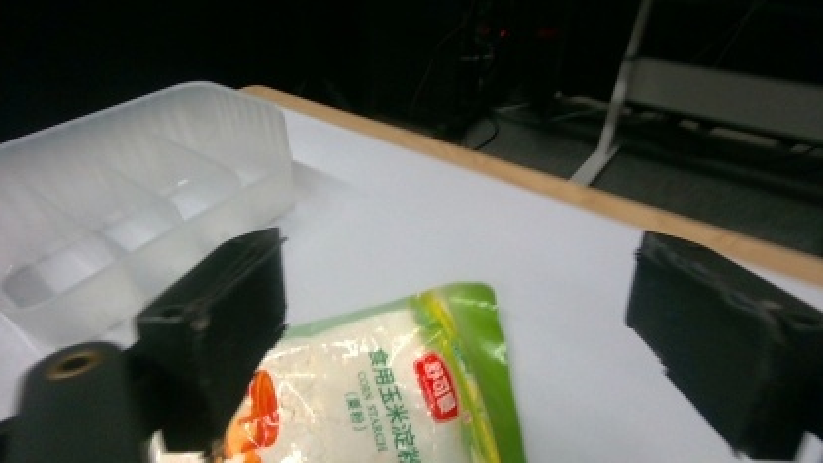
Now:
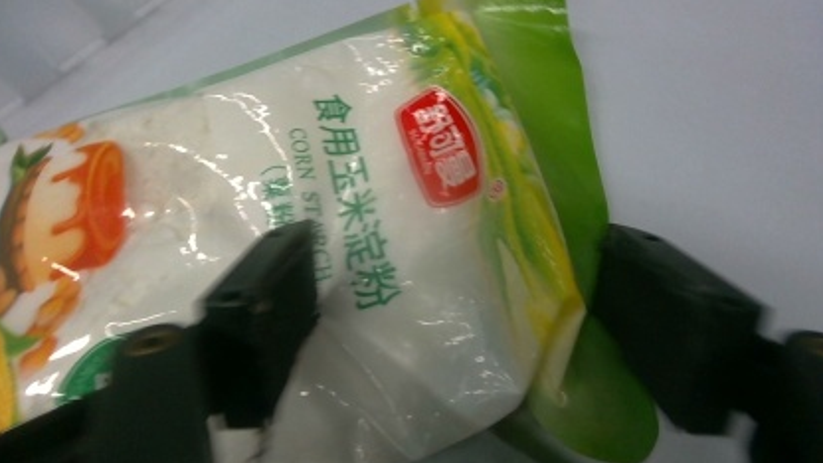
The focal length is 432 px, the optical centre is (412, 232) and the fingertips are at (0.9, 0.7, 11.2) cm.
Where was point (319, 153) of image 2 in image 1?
[373, 384]
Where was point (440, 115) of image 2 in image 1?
[437, 368]
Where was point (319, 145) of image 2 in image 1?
[373, 379]
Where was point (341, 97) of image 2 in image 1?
[382, 350]
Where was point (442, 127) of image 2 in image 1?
[438, 376]
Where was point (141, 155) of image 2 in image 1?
[280, 378]
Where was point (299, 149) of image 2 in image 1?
[363, 383]
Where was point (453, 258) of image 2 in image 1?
[449, 452]
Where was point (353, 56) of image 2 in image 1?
[387, 325]
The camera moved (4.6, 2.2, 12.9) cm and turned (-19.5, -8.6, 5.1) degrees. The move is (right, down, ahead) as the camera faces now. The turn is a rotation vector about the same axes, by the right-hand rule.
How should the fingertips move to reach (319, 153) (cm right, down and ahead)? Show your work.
Match in image 1: (373, 384)
Lens distortion: small
With the camera's turn undone = (373, 384) rotated by (19.5, 8.6, -5.1) degrees = (445, 231)
Parallax in x = 445 − 319 = 126 px
Pixels from centre = 445 − 412 = 33 px
Depth = (focal length × move right − pixels from centre × move ahead) / parallax = (432 × 4.6 − 33 × 12.9) / 126 = (1987.2 − 425.7) / 126 = 1561.5 / 126 = 12.4 cm
Right of the camera = (x − centre x) × depth / focal length = (319 − 412) × 12.4 / 432 = -2.7 cm
Down from the camera = (y − centre y) × depth / focal length = (153 − 232) × 12.4 / 432 = -2.3 cm
From the fingertips = (right, down, depth) − fingertips = (-2.7, -2.3, 12.4) − (0.9, 0.7, 11.2) = (-3.6, -3.0, 1.2) cm
Between the fingers? no
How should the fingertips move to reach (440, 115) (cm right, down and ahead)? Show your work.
Match in image 1: (437, 368)
Lens distortion: small
With the camera's turn undone = (437, 368) rotated by (19.5, 8.6, -5.1) degrees = (506, 212)
Parallax in y = 212 − 115 = 97 px
Pixels from centre = 212 − 232 = -20 px
Depth = (focal length × move down − pixels from centre × move ahead) / parallax = (432 × 2.2 − (-20) × 12.9) / 97 = (950.4 − (-258)) / 97 = 1208.4 / 97 = 12.5 cm
Right of the camera = (x − centre x) × depth / focal length = (440 − 412) × 12.5 / 432 = 0.8 cm
Down from the camera = (y − centre y) × depth / focal length = (115 − 232) × 12.5 / 432 = -3.4 cm
From the fingertips = (right, down, depth) − fingertips = (0.8, -3.4, 12.5) − (0.9, 0.7, 11.2) = (-0.1, -4.1, 1.3) cm
Between the fingers? no
